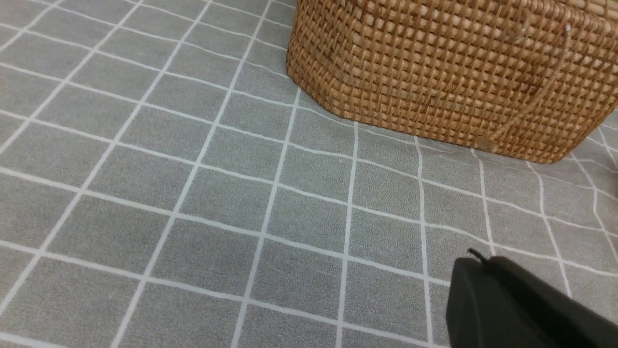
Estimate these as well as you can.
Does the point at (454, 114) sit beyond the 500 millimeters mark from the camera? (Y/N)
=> N
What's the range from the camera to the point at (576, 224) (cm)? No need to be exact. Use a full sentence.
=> From where the picture was taken, the point at (576, 224) is about 32 centimeters away.
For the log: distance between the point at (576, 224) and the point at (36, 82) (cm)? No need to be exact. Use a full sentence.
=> The 3D distance between the point at (576, 224) and the point at (36, 82) comes to 38 centimeters.
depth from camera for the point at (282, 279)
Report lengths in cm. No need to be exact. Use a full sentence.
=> The point at (282, 279) sits 23 centimeters from the camera.
